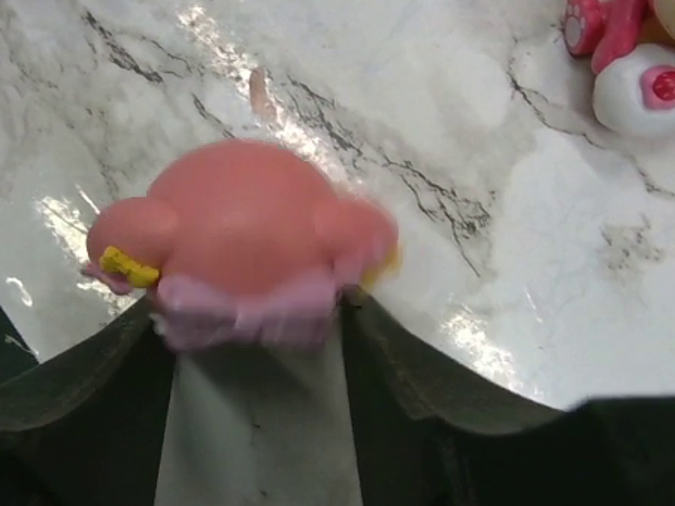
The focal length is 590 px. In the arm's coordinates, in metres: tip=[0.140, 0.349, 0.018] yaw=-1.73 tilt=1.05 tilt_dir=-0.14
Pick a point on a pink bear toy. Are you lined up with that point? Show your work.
Pink bear toy: at (242, 242)
Going straight down, the gripper lands at: (257, 301)
Offset right in the picture: about 0.000 m
Offset up in the picture: about 0.010 m
Picture right, in the arm's axes = (cos(yaw), sin(yaw)) = (cos(-1.73), sin(-1.73)) = (-0.159, -0.987)
Picture up, in the arm's axes = (-sin(yaw), cos(yaw)) = (0.987, -0.159)
Move = offset right * picture right + offset up * picture up = 0.000 * (-0.159, -0.987) + 0.010 * (0.987, -0.159) = (0.010, -0.002) m
Target = tip + move = (0.140, 0.349) + (0.010, -0.002) = (0.150, 0.347) m
Length of the move = sqrt(0.010^2 + (-0.002)^2) = 0.010 m
Lined up (within 0.02 m)? 0.010 < 0.02, so yes
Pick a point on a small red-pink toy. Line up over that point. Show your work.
Small red-pink toy: at (671, 42)
Going straight down, the gripper lands at: (257, 301)
Offset right in the picture: about 0.097 m
Offset up in the picture: about 0.056 m
Picture right, in the arm's axes = (cos(yaw), sin(yaw)) = (cos(-1.73), sin(-1.73)) = (-0.159, -0.987)
Picture up, in the arm's axes = (-sin(yaw), cos(yaw)) = (0.987, -0.159)
Move = offset right * picture right + offset up * picture up = 0.097 * (-0.159, -0.987) + 0.056 * (0.987, -0.159) = (0.040, -0.105) m
Target = tip + move = (0.140, 0.349) + (0.040, -0.105) = (0.180, 0.244) m
Length of the move = sqrt(0.040^2 + (-0.105)^2) = 0.112 m
Lined up to begin with (within 0.02 m)? 0.112 >= 0.02, so no
